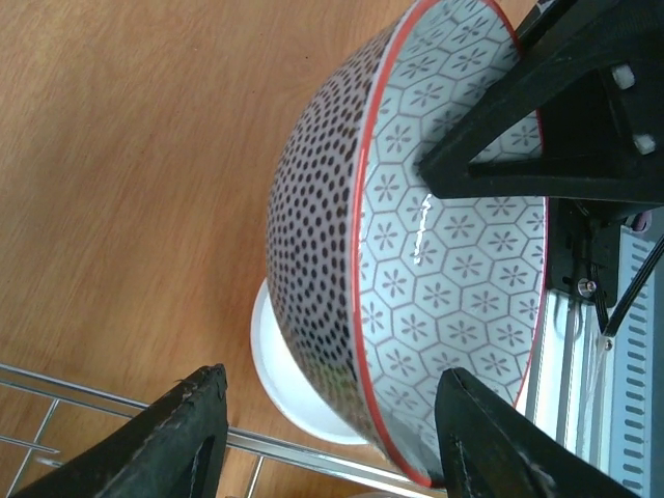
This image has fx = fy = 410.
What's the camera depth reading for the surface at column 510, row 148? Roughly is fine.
about 142 millimetres
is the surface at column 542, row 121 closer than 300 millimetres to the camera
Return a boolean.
true
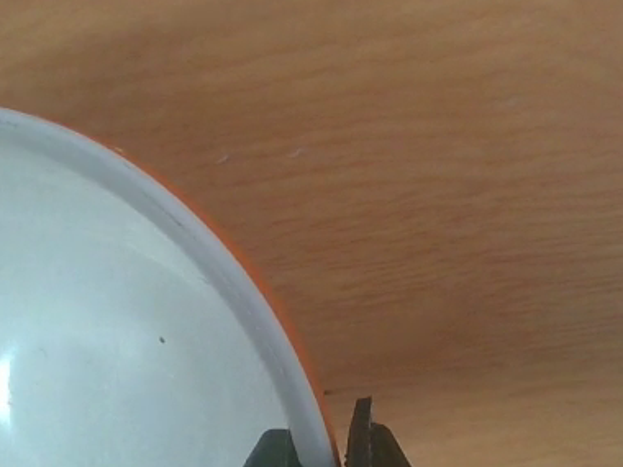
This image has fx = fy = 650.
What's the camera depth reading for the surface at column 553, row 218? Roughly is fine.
about 173 millimetres
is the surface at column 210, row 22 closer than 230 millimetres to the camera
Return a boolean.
true
